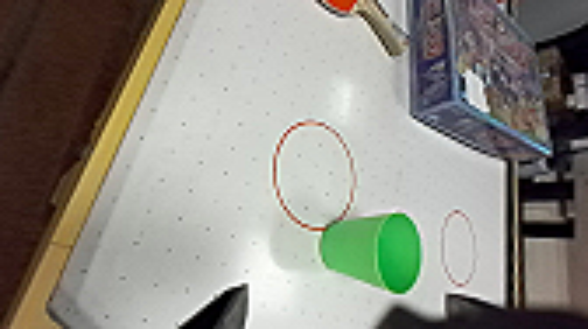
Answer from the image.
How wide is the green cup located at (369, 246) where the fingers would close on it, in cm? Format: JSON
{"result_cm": 5.7}
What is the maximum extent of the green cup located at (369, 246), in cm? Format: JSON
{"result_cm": 10.0}
